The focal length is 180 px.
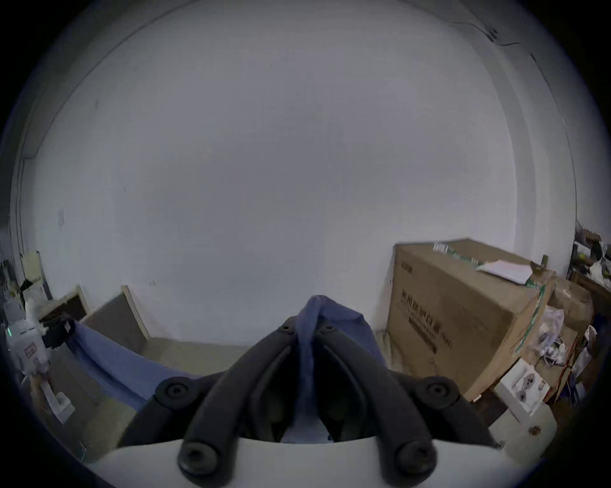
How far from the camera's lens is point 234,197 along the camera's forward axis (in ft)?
2.192

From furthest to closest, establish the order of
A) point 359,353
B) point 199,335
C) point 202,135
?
point 199,335, point 202,135, point 359,353

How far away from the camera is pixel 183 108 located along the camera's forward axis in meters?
0.541

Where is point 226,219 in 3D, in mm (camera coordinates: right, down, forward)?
(-323, -102, 687)

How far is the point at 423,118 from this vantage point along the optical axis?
612mm

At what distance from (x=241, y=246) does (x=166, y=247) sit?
15.42 inches

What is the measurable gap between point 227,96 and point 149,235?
0.741 metres

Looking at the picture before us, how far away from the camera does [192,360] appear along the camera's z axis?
677 mm

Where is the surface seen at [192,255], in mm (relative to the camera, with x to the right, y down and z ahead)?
(-510, 50, 710)

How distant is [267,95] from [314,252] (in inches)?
27.45

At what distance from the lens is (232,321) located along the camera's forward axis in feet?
2.635

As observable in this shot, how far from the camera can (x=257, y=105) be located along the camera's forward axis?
0.578 metres

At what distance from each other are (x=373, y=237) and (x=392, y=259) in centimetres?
15.1

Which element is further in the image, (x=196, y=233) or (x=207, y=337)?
(x=207, y=337)

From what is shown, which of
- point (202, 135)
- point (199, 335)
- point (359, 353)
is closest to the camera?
point (359, 353)

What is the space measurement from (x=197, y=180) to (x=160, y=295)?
0.650m

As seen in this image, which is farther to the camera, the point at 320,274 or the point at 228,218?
the point at 320,274

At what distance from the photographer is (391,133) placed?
2.078 feet

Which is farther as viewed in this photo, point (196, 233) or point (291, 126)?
point (196, 233)

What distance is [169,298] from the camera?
75.4cm

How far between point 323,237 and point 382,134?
0.515m

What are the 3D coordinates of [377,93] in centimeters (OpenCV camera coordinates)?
(32.3, -67.7, 58.0)

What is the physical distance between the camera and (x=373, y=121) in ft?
2.029
